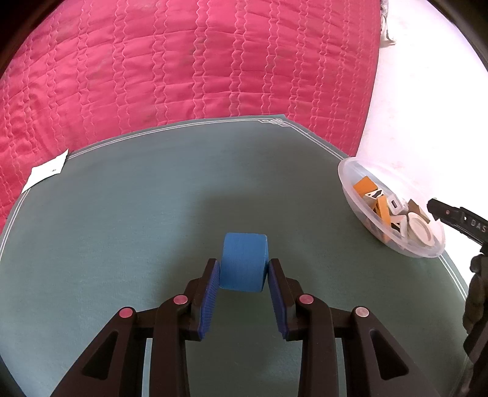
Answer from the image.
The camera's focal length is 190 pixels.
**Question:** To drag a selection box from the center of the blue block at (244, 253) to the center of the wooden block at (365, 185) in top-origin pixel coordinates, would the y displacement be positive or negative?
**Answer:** negative

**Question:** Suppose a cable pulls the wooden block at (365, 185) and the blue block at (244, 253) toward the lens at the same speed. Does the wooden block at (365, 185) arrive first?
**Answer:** no

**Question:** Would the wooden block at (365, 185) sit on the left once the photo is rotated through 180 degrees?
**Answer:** yes

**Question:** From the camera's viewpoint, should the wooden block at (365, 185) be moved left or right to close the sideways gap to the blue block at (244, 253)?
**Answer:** left

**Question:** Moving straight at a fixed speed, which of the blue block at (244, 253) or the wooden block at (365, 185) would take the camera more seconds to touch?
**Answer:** the wooden block

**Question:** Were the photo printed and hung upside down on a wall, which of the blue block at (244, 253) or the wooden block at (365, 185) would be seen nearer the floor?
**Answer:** the wooden block

